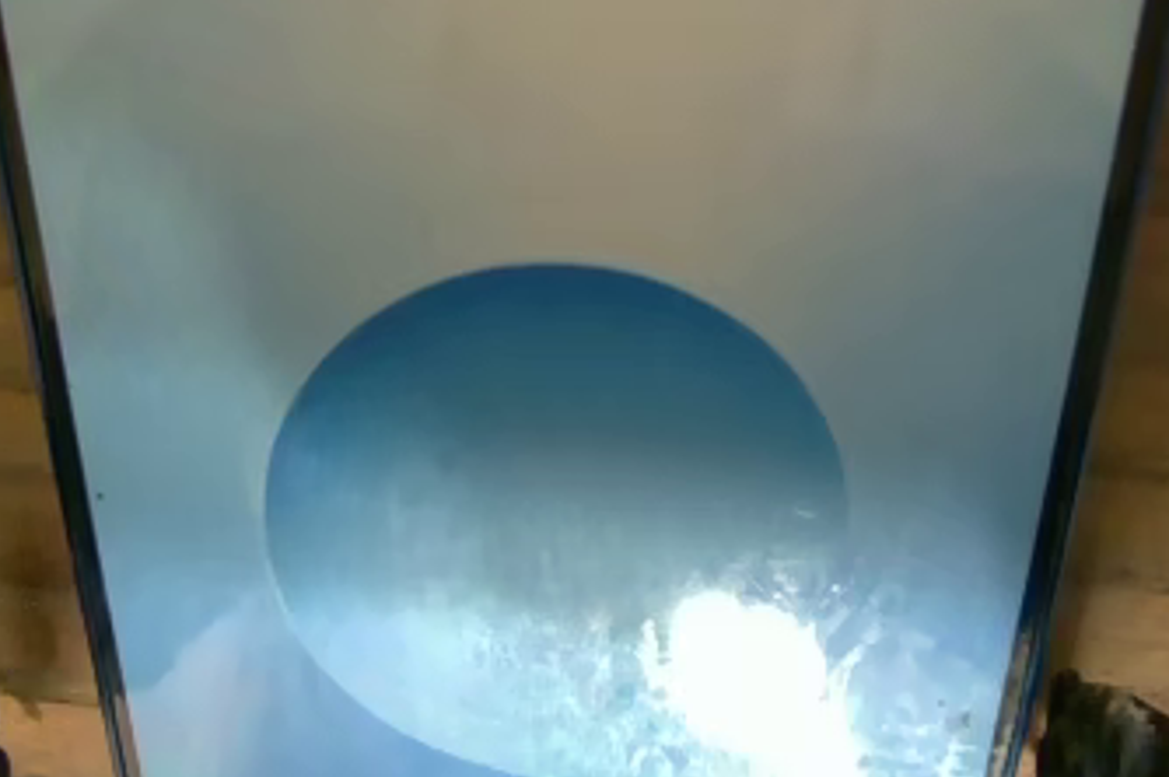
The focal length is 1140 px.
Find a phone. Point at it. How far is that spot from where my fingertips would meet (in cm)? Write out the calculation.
Where the fingertips would meet: at (516, 751), depth ≈ 9.5 cm
Phone: at (575, 138), depth ≈ 7.8 cm
Ahead = object depth - fingertip depth = 7.8 - 9.5 = -1.7 cm
Right of the fingertips ≈ 0.4 cm
Down from the fingertips ≈ -4.8 cm
Total distance = √(ahead² + right² + down²) = √((-1.7)² + 0.4² + (-4.8)²) = 5.1 cm
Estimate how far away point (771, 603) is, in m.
0.09
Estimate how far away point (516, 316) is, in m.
0.08
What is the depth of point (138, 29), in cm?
7.7
